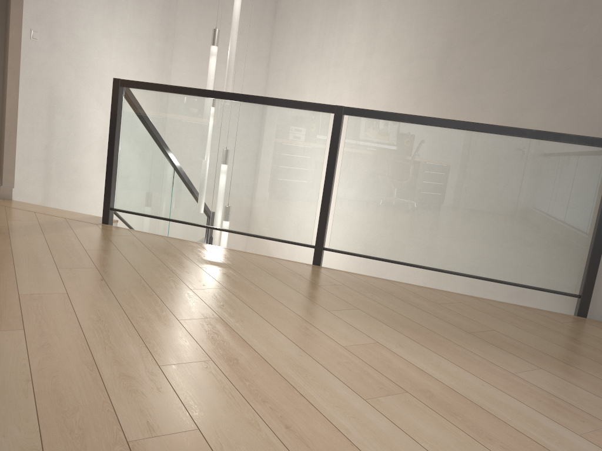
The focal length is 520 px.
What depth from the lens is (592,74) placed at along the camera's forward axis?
10.0ft

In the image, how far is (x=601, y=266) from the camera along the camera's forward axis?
2977mm

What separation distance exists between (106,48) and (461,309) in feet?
12.9

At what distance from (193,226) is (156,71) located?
189 cm

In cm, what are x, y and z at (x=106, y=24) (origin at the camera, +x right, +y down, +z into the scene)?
(-178, -183, 476)

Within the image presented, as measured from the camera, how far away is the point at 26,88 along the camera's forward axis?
3991 mm

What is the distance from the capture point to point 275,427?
1398 mm

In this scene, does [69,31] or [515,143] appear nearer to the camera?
[515,143]

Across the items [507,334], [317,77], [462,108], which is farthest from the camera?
[317,77]

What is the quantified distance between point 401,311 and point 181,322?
111 cm

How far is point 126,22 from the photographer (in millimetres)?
5037

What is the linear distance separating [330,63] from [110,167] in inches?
108

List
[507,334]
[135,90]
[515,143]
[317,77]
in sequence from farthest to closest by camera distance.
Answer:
[317,77] → [135,90] → [515,143] → [507,334]

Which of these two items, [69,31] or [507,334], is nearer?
[507,334]

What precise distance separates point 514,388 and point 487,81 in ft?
8.21

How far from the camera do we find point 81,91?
4.59 metres

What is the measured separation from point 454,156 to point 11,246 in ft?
8.22

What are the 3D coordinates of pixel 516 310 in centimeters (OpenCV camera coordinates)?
(120, 47, 291)

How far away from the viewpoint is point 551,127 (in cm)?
327

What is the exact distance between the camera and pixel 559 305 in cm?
318

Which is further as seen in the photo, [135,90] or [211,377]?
[135,90]

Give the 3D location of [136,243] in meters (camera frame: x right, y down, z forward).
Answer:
(-1.02, 0.11, 3.22)

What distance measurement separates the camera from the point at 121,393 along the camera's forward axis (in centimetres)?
146
